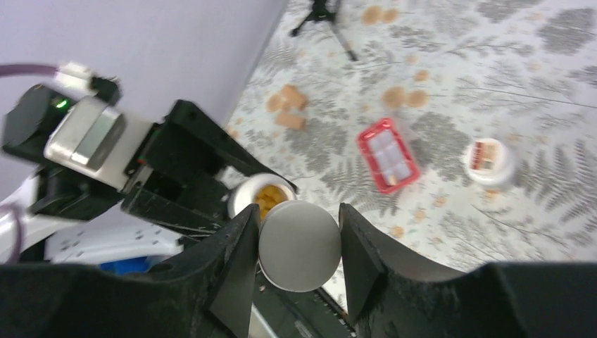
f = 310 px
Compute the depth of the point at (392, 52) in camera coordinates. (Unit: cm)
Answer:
52.8cm
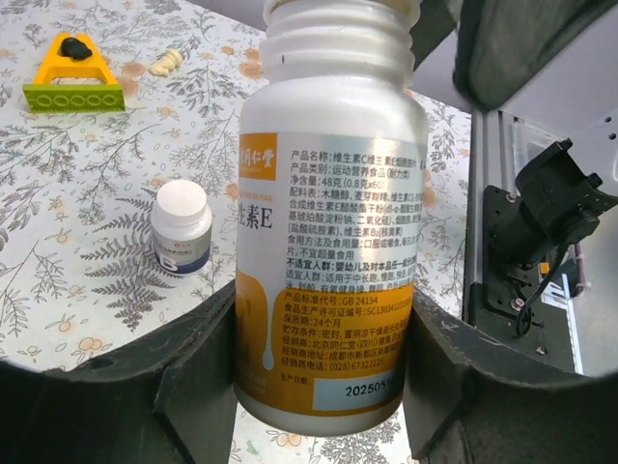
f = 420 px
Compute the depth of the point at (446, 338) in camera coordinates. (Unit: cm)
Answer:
8.9cm
